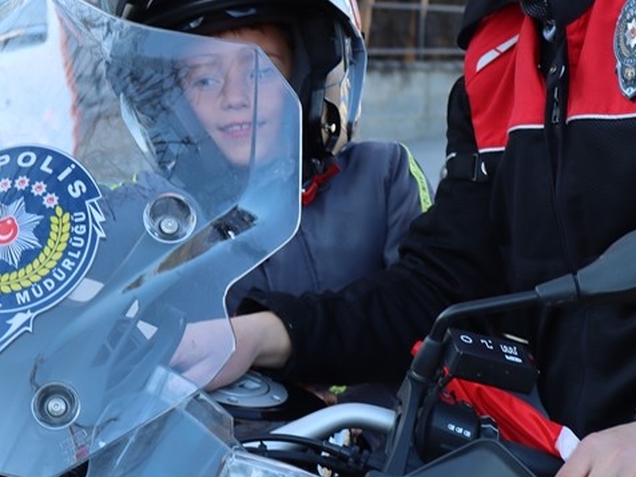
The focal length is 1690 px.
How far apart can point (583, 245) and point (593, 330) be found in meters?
0.11

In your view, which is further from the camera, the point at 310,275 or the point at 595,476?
the point at 310,275

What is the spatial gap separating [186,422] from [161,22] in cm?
118

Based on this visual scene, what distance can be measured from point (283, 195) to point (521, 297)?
0.88 ft

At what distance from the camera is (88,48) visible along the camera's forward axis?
1.80m

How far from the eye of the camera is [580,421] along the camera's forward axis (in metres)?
2.14

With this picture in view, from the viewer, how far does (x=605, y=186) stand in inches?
79.7

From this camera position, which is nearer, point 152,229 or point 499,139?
point 152,229

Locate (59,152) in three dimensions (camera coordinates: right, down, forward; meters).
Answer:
(-0.26, -0.08, 1.66)

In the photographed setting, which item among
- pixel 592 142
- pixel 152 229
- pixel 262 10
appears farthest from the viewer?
pixel 262 10

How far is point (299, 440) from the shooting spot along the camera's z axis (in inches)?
68.3

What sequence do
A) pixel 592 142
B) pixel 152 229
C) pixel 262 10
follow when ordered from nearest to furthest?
pixel 152 229 → pixel 592 142 → pixel 262 10

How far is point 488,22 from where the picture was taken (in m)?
2.33

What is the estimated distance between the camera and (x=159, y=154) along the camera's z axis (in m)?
1.69

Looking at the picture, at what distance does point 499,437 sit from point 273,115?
41 centimetres

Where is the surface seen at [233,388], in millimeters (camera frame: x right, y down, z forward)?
(-99, 174, 1957)

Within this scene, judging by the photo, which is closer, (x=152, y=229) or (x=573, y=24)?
(x=152, y=229)

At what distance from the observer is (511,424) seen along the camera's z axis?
6.57ft

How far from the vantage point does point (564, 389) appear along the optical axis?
2.19m

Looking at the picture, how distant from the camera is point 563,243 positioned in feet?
6.94

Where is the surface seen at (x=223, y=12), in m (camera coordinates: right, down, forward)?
(-0.15, -0.35, 2.59)

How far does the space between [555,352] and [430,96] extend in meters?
15.6

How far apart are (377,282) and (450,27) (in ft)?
55.5
